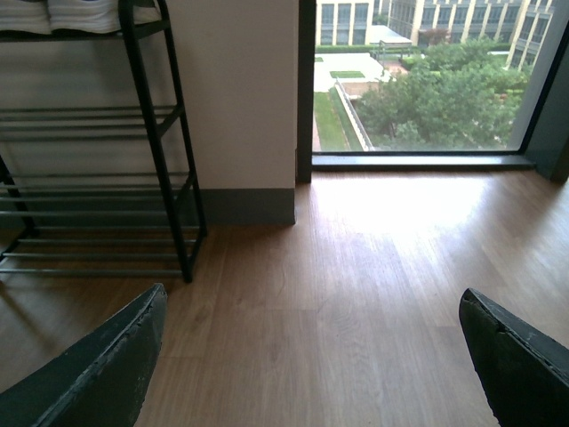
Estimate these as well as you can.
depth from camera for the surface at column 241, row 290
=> 83.6 cm
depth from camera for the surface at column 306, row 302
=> 79.9 cm
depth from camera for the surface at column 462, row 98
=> 123.6 cm
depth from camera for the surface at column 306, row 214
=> 109.3 cm
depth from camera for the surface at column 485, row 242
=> 96.9 cm
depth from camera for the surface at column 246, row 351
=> 70.0 cm
